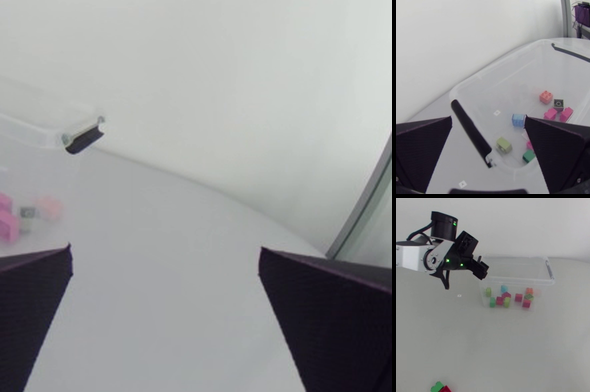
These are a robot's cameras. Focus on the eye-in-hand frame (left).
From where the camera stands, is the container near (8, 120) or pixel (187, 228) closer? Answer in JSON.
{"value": "container near (8, 120)"}
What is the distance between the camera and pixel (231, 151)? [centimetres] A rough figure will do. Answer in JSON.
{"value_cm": 81}
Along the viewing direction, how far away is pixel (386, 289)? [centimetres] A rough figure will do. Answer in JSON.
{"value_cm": 5}
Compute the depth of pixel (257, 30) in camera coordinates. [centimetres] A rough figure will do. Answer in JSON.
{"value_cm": 67}
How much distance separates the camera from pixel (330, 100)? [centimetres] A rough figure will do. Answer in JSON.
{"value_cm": 76}
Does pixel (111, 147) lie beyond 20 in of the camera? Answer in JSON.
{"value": true}
